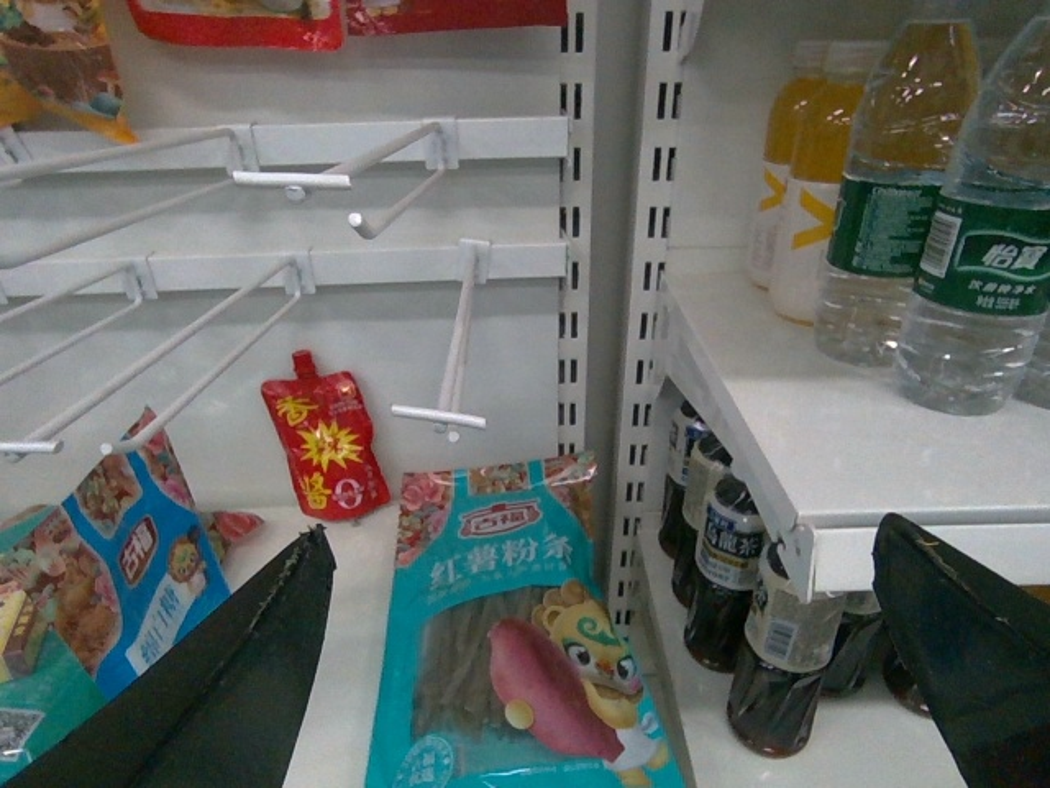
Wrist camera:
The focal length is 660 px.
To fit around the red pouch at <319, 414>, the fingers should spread nine centimetres.
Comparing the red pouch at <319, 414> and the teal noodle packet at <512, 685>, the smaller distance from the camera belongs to the teal noodle packet.
